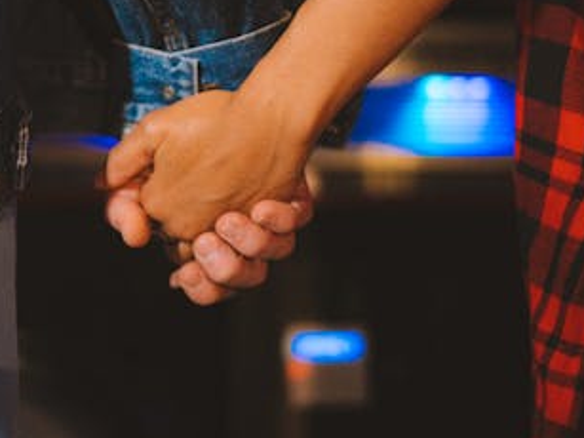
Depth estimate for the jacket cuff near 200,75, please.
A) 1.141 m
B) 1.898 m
A
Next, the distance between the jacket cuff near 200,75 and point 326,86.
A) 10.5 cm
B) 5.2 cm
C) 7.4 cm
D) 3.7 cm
C
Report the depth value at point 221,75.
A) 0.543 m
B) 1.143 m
B
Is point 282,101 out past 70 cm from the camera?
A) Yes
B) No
A
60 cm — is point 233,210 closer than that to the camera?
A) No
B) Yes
A
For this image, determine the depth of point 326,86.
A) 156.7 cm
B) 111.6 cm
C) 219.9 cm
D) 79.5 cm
B
